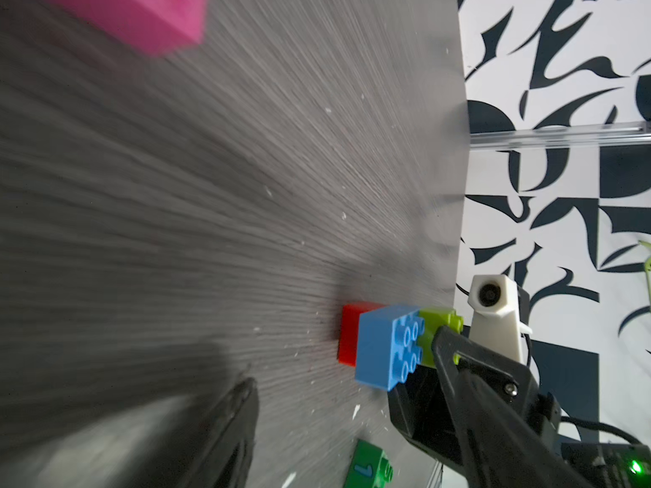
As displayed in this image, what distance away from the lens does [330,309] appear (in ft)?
0.524

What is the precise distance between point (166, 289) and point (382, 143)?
0.553 feet

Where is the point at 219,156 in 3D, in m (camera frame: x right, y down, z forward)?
(-0.032, -0.026, 0.091)

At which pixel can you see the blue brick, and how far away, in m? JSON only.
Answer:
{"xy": [384, 350], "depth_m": 0.138}

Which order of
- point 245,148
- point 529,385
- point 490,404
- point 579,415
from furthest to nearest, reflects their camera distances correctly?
1. point 579,415
2. point 529,385
3. point 245,148
4. point 490,404

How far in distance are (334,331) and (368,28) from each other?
0.173 metres

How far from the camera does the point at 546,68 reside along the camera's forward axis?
0.522m

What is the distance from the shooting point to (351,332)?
0.171m

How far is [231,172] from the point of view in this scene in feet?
0.315

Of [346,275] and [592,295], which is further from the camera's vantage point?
[592,295]

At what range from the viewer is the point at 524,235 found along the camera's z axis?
2.157ft

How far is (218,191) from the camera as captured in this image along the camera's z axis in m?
0.093

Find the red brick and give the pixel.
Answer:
(351, 336)

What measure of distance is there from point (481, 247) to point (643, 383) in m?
0.382

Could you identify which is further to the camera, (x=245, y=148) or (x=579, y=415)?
(x=579, y=415)

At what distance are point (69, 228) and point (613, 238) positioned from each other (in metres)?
0.856

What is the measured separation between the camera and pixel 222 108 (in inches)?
3.56

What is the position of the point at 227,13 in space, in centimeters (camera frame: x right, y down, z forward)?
(-2.9, -6.6, 8.8)

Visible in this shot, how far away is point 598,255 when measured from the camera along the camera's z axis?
57.2 centimetres
